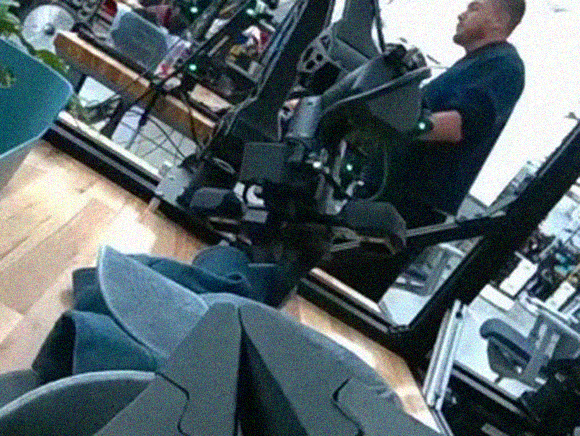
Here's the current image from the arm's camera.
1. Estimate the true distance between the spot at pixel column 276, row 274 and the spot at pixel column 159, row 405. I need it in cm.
42.1 cm.
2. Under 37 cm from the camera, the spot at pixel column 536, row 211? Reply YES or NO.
NO.
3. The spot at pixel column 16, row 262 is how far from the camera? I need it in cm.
38.7 cm.
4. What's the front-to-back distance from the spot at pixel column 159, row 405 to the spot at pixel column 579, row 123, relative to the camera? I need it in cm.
70.3 cm.
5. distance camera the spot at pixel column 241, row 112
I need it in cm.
70.3 cm.
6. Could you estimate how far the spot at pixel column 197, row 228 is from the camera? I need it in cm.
67.1 cm.
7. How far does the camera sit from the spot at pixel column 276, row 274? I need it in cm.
48.4 cm.
